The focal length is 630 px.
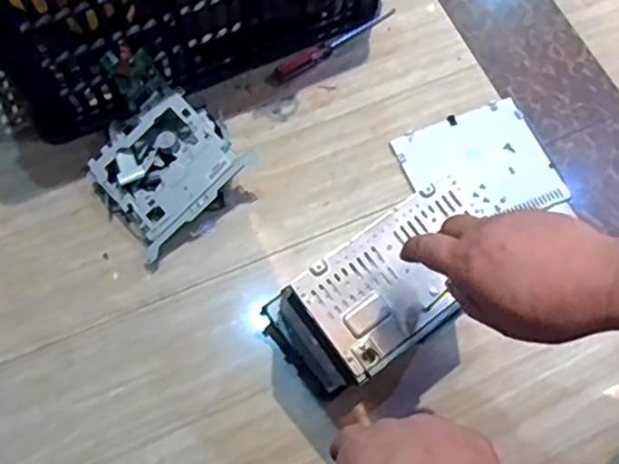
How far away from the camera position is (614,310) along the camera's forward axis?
0.344m

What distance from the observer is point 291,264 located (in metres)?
0.754

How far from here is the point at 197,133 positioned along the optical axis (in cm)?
74.3

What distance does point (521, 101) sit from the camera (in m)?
0.838

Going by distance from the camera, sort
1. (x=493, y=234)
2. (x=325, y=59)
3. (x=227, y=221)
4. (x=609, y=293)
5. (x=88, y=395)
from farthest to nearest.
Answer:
(x=325, y=59) > (x=227, y=221) > (x=88, y=395) > (x=493, y=234) > (x=609, y=293)

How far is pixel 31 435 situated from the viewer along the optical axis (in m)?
0.681

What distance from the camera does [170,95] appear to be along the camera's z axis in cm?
74.5

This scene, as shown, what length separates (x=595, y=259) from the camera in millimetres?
362

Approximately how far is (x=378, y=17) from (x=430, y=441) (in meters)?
0.703

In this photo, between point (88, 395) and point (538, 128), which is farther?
point (538, 128)

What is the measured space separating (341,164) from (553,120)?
28.7 cm

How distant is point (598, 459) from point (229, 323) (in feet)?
1.393

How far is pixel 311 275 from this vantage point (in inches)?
20.81

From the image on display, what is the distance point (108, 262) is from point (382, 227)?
36.8cm

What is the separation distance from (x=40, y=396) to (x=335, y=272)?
0.387 meters

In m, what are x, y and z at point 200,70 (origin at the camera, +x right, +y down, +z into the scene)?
(-0.142, -0.212, 0.822)

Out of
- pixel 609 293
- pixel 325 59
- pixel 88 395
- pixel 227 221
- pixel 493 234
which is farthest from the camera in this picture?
pixel 325 59

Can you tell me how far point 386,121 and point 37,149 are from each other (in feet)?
1.486

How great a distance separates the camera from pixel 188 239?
29.78 inches

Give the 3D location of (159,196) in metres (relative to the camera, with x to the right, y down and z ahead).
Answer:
(-0.176, -0.042, 0.740)

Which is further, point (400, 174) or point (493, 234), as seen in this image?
point (400, 174)

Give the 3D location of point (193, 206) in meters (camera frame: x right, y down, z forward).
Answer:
(-0.135, -0.030, 0.730)
